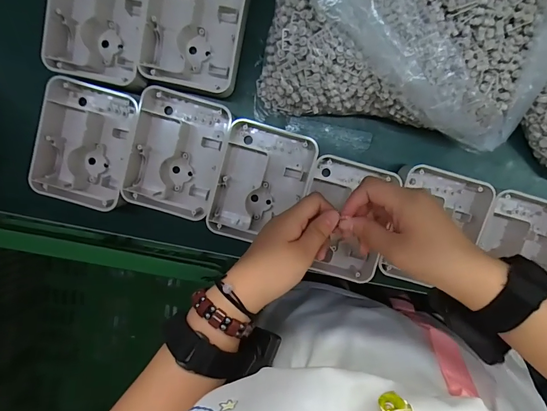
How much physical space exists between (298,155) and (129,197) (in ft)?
0.650

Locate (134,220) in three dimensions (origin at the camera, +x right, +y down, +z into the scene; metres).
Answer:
(-0.262, 0.029, 0.666)

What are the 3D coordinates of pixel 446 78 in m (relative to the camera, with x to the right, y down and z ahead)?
(0.161, -0.118, 0.329)

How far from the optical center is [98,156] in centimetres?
42.1

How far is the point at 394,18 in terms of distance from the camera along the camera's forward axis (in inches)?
12.58

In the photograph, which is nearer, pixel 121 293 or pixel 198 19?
pixel 198 19

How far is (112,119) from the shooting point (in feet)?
1.346

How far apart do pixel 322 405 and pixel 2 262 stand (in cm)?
64.8

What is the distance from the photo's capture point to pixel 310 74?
1.146 feet

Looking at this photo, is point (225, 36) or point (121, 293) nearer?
point (225, 36)

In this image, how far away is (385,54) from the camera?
0.312 m

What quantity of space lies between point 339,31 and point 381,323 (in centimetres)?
28.5

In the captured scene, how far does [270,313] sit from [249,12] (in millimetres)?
341

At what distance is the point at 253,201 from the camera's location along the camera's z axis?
1.385 ft

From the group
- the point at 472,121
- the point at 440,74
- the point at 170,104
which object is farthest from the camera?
the point at 170,104

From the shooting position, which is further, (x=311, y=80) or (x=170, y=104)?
(x=170, y=104)

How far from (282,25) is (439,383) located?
35.6 cm

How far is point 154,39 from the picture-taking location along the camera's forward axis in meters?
0.387

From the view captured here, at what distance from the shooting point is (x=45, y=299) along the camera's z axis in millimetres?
759

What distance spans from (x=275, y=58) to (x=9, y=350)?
0.733 meters

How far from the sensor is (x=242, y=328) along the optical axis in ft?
0.890

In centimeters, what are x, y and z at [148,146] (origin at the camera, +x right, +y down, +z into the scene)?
(-14.5, -6.8, 41.3)

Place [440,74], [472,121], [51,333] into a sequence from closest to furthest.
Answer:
[440,74], [472,121], [51,333]
